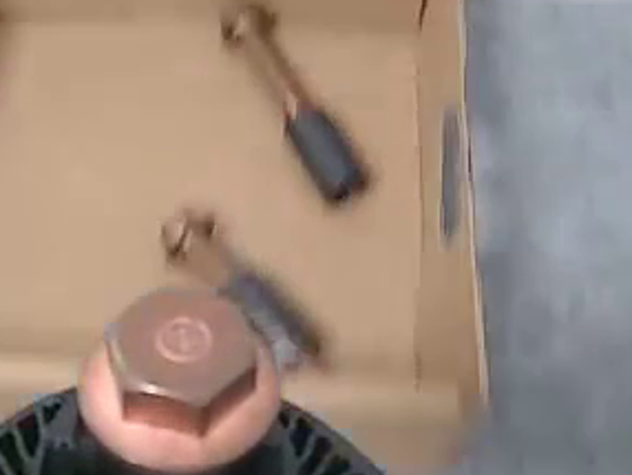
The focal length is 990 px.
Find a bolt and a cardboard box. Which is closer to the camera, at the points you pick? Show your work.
Bolt: at (182, 350), depth ≈ 11.1 cm
Cardboard box: at (45, 96), depth ≈ 38.7 cm
Depths: 11.1 < 38.7
Closer to the camera: bolt
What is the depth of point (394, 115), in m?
0.377
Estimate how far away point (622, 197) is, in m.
0.358
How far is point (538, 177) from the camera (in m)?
0.364
